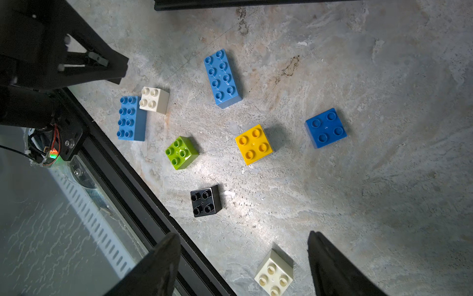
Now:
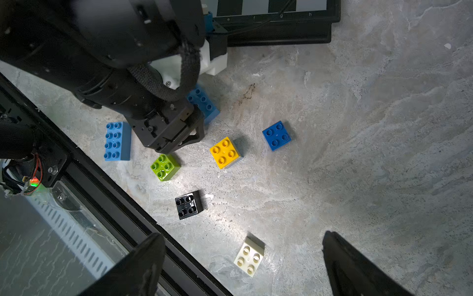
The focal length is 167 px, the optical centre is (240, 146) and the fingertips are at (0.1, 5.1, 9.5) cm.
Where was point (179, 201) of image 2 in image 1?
[195, 196]
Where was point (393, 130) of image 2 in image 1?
out of view
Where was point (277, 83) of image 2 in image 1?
[330, 56]
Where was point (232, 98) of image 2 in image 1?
[267, 75]
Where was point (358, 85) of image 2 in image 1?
[462, 63]
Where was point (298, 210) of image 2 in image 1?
[343, 229]
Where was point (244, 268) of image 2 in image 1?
[267, 289]
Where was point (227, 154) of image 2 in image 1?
[257, 147]
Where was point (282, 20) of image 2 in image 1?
out of view
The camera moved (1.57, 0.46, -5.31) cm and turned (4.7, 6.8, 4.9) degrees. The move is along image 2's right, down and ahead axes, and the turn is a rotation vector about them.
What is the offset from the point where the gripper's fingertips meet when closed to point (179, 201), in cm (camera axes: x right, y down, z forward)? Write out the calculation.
Same point in image 1: (195, 196)
Lens distortion: small
With the camera's turn undone = (195, 196) rotated by (-4.7, -6.8, -4.9) degrees = (177, 219)
Disparity in y = 219 - 201 = 18 px
Pixels from centre = 219 - 146 = 73 px
Depth = (focal length * move down - pixels from centre * move ahead) / disparity = (167 * 0.46 - 73 * (-5.31)) / 18 = (76.82 - (-387.63)) / 18 = 464.45 / 18 = 25.8 cm
Right of the camera ≈ -9.5 cm
Down from the camera ≈ 8.0 cm
Offset = (right, down, depth) - fingertips = (-9.5, 8.0, 25.8) - (0.1, 5.1, 9.5) = (-9.6, 2.9, 16.3) cm
Between the fingers? no
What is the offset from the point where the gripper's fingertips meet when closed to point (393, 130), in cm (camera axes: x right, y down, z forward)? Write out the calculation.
Same point in image 1: out of view, so can't triangulate
Depth by eye ≈ 23.4 cm
Right of the camera = (x - centre x) * depth / focal length = (393 - 240) * 23.4 / 167 = 21.4 cm
Down from the camera = (y - centre y) * depth / focal length = (130 - 146) * 23.4 / 167 = -2.2 cm
Offset = (right, down, depth) - fingertips = (21.4, -2.2, 23.4) - (0.1, 5.1, 9.5) = (21.3, -7.3, 13.9) cm
Between the fingers? no
